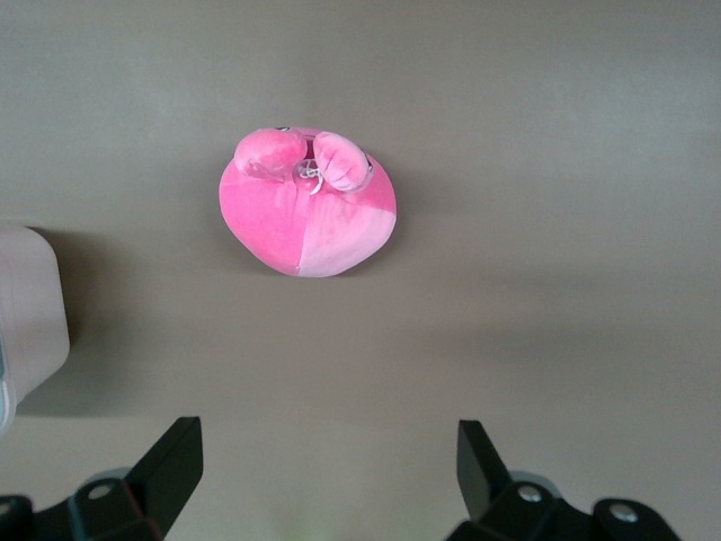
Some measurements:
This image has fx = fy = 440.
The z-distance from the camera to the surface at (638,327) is 22.3 inches.
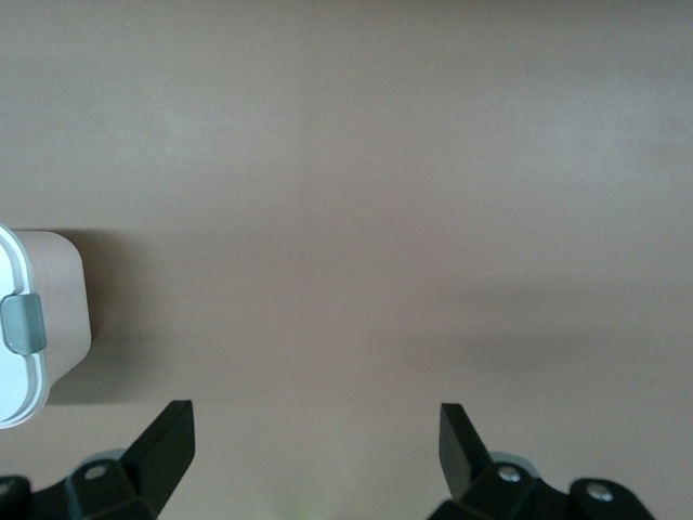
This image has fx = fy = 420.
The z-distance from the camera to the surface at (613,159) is 22.6 inches.
